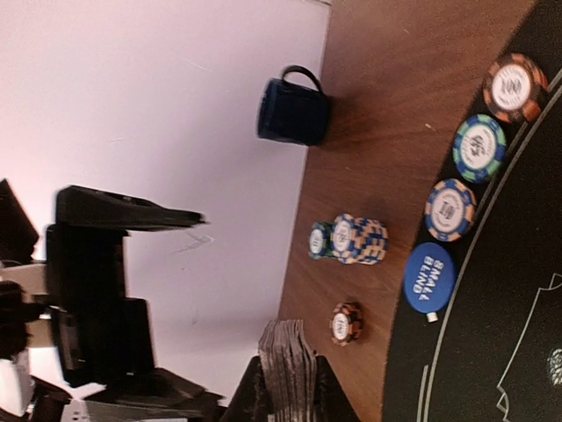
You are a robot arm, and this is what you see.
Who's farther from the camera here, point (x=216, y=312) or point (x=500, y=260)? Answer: Between point (x=216, y=312) and point (x=500, y=260), the one lying at greater depth is point (x=216, y=312).
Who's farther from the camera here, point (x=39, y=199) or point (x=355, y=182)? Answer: Between point (x=39, y=199) and point (x=355, y=182), the one lying at greater depth is point (x=39, y=199).
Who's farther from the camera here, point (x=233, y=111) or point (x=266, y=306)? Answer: Between point (x=233, y=111) and point (x=266, y=306), the one lying at greater depth is point (x=266, y=306).
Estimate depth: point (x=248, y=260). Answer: The range from the camera to point (x=248, y=260) is 54.8 cm.
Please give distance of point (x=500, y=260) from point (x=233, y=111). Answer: A string stretched from point (x=500, y=260) to point (x=233, y=111) would measure 46.2 cm.
